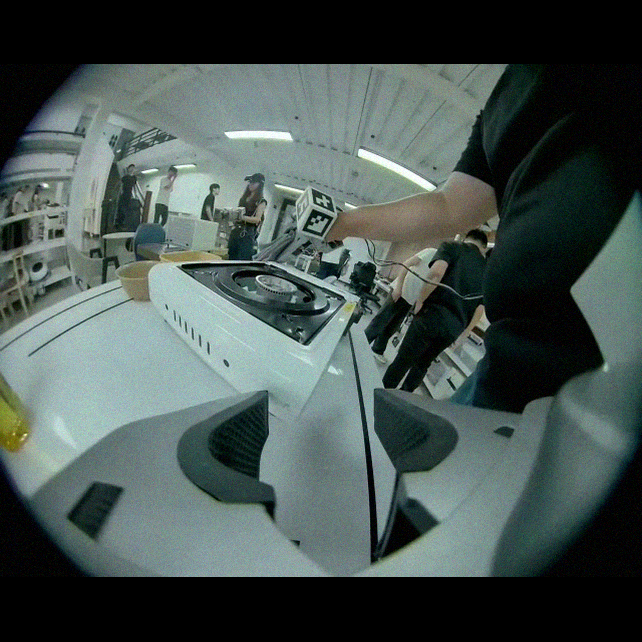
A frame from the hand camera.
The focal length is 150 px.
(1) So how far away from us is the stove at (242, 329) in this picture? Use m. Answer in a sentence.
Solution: The camera is 0.12 m from the stove at (242, 329).
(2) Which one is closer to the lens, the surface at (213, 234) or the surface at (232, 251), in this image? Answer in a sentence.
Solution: The surface at (213, 234) is the nearer one.
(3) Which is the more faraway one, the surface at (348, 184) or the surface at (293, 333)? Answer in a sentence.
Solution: That's the surface at (348, 184).
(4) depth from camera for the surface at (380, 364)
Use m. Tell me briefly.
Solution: About 1.99 m from the camera.
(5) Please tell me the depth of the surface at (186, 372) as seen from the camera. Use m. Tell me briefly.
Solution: About 0.15 m.
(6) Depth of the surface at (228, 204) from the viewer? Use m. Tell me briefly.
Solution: Approximately 3.27 m.
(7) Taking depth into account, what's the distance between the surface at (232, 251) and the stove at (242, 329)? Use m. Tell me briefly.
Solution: approx 1.87 m
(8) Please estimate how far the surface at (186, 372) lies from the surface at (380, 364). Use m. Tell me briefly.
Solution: approx 2.16 m
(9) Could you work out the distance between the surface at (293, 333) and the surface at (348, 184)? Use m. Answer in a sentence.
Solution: They're about 4.77 m apart.
